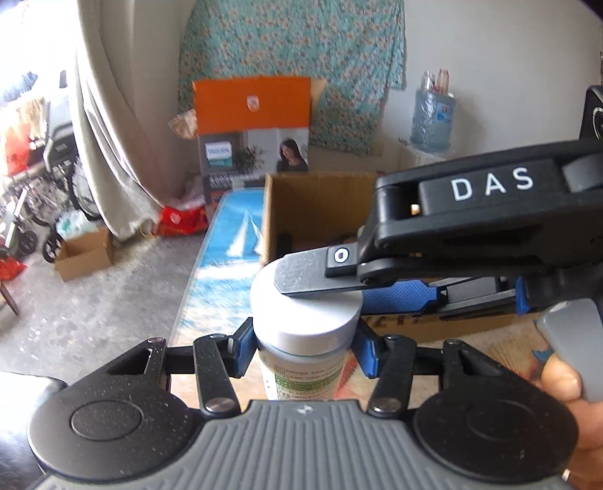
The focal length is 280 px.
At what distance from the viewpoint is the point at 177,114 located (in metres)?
1.490

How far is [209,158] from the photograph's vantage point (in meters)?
1.048

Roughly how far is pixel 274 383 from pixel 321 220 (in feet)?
1.089

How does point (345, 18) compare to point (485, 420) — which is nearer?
point (485, 420)

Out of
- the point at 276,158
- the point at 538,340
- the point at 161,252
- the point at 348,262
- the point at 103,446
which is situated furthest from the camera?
the point at 161,252

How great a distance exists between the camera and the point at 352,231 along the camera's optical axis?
45.7cm

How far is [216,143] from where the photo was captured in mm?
1017

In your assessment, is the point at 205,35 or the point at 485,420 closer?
the point at 485,420

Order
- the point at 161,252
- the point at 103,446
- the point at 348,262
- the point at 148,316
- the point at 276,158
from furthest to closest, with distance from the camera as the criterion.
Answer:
the point at 161,252 > the point at 276,158 > the point at 148,316 > the point at 348,262 > the point at 103,446

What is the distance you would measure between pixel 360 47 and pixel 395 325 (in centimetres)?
173.7

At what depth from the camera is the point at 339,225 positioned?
0.450 metres

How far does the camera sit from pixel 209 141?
100.7 cm

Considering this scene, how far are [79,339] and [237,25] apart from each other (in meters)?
1.802

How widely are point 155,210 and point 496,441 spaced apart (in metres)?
1.470

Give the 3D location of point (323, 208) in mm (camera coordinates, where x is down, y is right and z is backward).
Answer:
(-74, 30, -432)

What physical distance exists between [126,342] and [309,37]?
1.789 meters

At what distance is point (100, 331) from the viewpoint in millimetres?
829

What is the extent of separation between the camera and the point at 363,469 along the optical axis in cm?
4.1

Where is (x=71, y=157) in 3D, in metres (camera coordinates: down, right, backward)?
(-0.551, -1.285, -1.095)

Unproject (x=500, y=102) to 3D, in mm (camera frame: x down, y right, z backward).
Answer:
(-1124, 1435, -1456)

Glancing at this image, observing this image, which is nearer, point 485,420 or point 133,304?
point 485,420

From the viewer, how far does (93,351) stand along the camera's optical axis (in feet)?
2.461

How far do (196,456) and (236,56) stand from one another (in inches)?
72.48
